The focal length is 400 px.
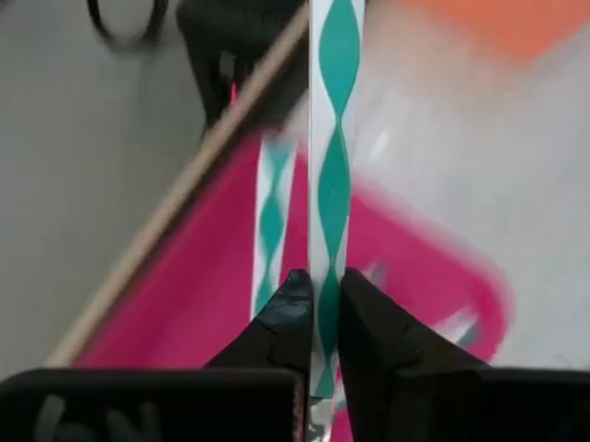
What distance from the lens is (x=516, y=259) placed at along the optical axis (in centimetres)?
23.2

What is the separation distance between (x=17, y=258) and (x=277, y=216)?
114.0 centimetres

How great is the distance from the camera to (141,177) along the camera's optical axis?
3.618ft

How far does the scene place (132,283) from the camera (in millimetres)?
204

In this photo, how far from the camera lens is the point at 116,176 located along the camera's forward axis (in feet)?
3.608

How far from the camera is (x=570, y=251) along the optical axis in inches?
9.26

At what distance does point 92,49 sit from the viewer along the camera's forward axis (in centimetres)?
119.2

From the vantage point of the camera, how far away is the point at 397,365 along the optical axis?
6.0 centimetres

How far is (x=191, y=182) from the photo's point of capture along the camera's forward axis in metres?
0.217

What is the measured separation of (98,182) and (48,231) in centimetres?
18.7

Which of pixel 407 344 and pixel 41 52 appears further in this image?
pixel 41 52

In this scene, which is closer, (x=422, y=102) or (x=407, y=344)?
(x=407, y=344)

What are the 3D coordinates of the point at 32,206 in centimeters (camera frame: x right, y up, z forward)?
(-72.5, 3.9, 106.5)

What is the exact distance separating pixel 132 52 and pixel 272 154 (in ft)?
4.084

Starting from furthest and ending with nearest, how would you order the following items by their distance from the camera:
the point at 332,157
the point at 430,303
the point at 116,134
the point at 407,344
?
the point at 116,134, the point at 430,303, the point at 332,157, the point at 407,344

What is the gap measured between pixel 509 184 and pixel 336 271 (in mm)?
193

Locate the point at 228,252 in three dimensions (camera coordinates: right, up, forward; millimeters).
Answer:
(-37, -17, 215)

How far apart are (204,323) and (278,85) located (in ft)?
0.459

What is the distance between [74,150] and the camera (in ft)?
3.648

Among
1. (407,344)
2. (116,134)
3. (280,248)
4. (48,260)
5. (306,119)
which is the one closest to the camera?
(407,344)

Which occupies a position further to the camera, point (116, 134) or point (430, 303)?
point (116, 134)

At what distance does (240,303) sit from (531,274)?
166 mm

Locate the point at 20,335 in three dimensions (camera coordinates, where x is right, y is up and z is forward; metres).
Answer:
(-0.702, -0.294, 0.980)
